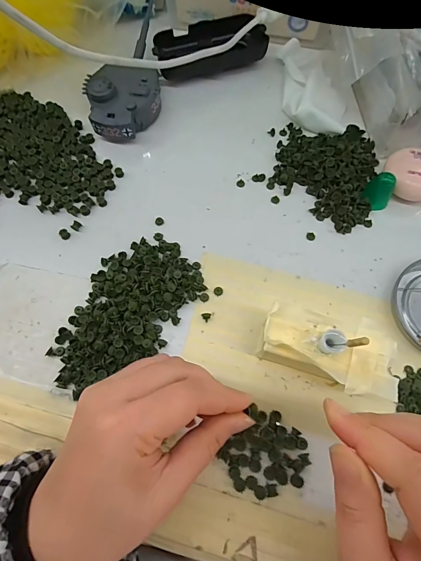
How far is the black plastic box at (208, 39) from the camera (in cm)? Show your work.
Edge pixels: (153, 55), (265, 26)
Real span ≈ 11.9 cm
Span in the image = √((265 − 153)² + (55 − 26)²) = 116 px
Focal length ≈ 340 px
Distance = focal length × real span / span in the image = 340 × 11.9 / 116 = 34.9 cm
